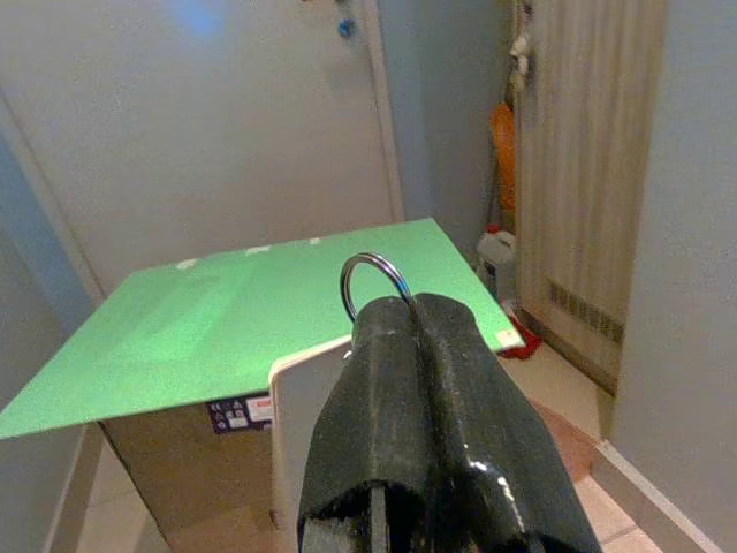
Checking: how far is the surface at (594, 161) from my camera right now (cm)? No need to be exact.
94 cm.
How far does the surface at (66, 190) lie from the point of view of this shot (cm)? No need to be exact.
116 cm.
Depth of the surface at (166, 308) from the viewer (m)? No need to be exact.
0.74 m.
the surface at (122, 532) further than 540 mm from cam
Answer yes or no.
Yes.
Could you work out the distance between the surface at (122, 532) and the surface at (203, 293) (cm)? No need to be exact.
61 cm.
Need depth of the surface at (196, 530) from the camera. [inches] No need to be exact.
28 in.
